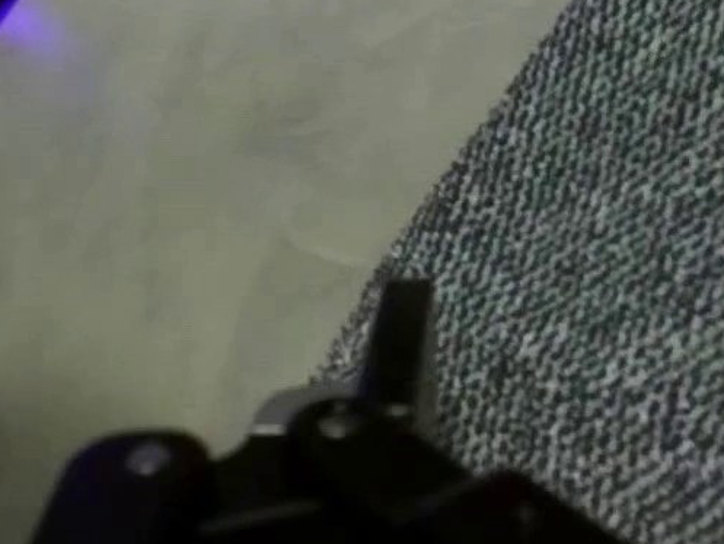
Prompt: Is the spot at pixel (378, 358) farther from the camera than the spot at pixel (37, 484)? True or false?
Response: false

Prompt: Is the spot at pixel (640, 473) farther from the camera than the spot at pixel (300, 296)? True or false?
Response: false

Prompt: Is the spot at pixel (506, 174) farther from the camera than the spot at pixel (449, 9)? True or false?
Response: false

Prompt: Tell me how far into the scene the spot at pixel (647, 172) sits, measured from the camera. Give it in centimetres. Roughly is fine.
Response: 20 cm

